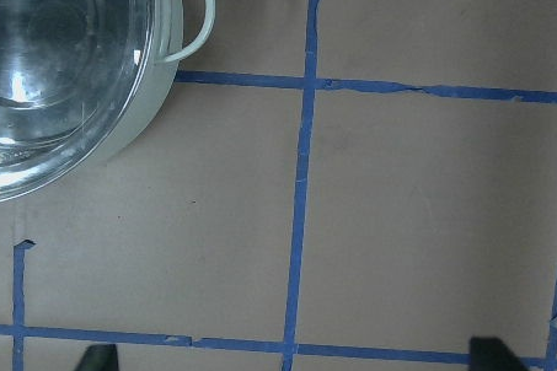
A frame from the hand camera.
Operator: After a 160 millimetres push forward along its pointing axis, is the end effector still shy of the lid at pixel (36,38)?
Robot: Yep.
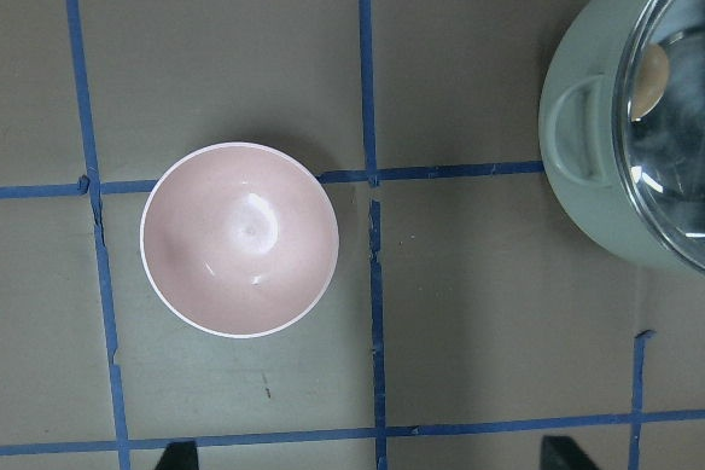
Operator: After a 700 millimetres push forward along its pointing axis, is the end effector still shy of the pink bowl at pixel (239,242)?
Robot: Nope.
